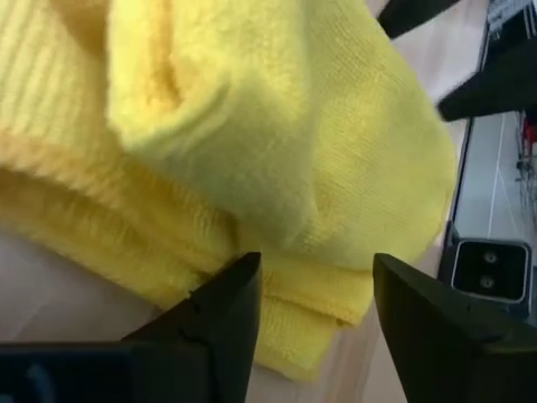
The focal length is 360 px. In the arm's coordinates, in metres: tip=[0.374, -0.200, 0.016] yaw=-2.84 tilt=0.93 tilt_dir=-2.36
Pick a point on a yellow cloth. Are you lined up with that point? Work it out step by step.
Yellow cloth: at (178, 133)
Spot straight below the gripper: (311, 267)
Gap right in the image ~ -0.053 m
Gap up in the image ~ 0.030 m
Image right, in the arm's axes = (cos(yaw), sin(yaw)) = (cos(-2.84), sin(-2.84)) = (-0.955, -0.297)
Image up, in the arm's axes = (-sin(yaw), cos(yaw)) = (0.297, -0.955)
Move = gap right * image right + gap up * image up = -0.053 * (-0.955, -0.297) + 0.030 * (0.297, -0.955) = (0.060, -0.013) m
Goal = tip + move = (0.374, -0.200) + (0.060, -0.013) = (0.434, -0.213) m
Distance to move = sqrt(0.060**2 + (-0.013)**2) = 0.061 m
Lined up (within 0.02 m)? 0.061 >= 0.02, so no
